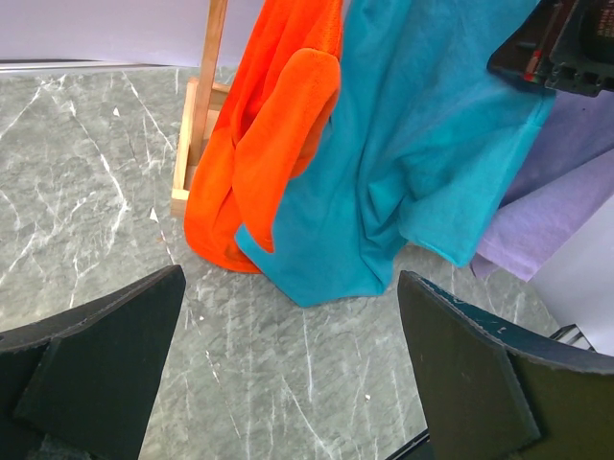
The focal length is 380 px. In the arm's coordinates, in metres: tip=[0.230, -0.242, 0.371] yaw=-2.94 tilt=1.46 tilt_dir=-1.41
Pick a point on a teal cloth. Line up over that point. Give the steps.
Teal cloth: at (427, 138)
Where the gripper would land: (191, 401)
Gap right in the image ~ 0.159 m
Gap up in the image ~ 0.213 m
Image right, in the arm's axes = (cos(yaw), sin(yaw)) = (cos(-2.94), sin(-2.94)) = (-0.980, -0.200)
Image up, in the arm's axes = (-sin(yaw), cos(yaw)) = (0.200, -0.980)
Move = gap right * image right + gap up * image up = 0.159 * (-0.980, -0.200) + 0.213 * (0.200, -0.980) = (-0.113, -0.241) m
Target = tip + move = (0.230, -0.242) + (-0.113, -0.241) = (0.117, -0.483) m
Length of the move = sqrt((-0.113)**2 + (-0.241)**2) = 0.266 m
Lined up already (within 0.02 m)? 0.266 >= 0.02, so no
